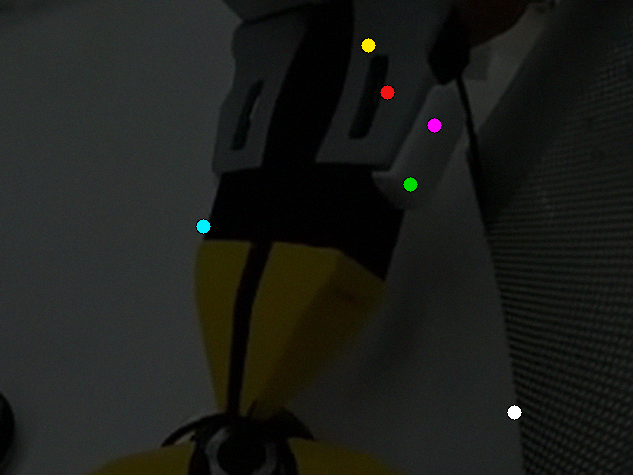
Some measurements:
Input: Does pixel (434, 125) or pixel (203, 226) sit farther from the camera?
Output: Pixel (203, 226)
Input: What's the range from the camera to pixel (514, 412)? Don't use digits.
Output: Sixteen centimetres
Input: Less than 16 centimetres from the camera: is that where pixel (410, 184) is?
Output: Yes
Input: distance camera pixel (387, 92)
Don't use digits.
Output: Twelve centimetres
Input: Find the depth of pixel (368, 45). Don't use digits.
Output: Thirteen centimetres
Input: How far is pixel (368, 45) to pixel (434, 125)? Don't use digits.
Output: Three centimetres
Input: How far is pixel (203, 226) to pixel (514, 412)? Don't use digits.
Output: Fifteen centimetres
